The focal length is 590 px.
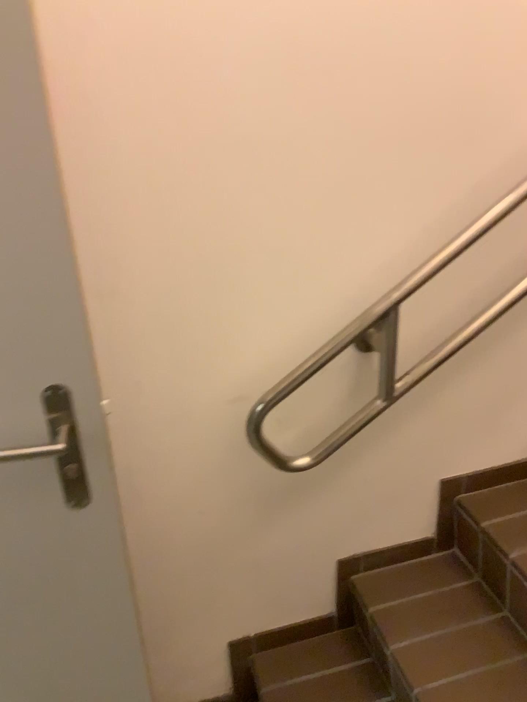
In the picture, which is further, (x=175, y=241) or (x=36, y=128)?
(x=175, y=241)

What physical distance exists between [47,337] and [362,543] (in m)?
0.96

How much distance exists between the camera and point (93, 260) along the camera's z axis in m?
1.00

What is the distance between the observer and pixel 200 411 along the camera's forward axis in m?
1.17

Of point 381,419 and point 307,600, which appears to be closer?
point 381,419

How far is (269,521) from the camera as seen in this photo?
1338mm

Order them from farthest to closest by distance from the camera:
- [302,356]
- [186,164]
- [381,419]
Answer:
[381,419] → [302,356] → [186,164]

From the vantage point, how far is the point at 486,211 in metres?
1.11

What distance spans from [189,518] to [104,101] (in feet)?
2.75

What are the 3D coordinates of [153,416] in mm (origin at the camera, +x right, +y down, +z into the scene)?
(-214, 145, 1162)

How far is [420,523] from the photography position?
1.49 meters

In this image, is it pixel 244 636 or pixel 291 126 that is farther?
pixel 244 636

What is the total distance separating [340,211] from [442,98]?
0.27 metres

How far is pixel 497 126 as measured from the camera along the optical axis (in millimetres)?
1120

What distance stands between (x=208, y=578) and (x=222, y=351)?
57cm

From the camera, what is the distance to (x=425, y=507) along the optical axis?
1.47 metres

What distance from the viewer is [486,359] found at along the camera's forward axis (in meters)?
1.34

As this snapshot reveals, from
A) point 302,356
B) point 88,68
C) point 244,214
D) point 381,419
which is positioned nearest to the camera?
point 88,68

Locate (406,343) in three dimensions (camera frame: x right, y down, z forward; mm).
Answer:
(304, -1, 1241)

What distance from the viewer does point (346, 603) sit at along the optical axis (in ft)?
4.74

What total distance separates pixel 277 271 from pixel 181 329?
21 cm

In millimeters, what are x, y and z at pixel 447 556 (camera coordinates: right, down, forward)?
(472, 545, 1502)

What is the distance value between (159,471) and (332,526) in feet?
1.51
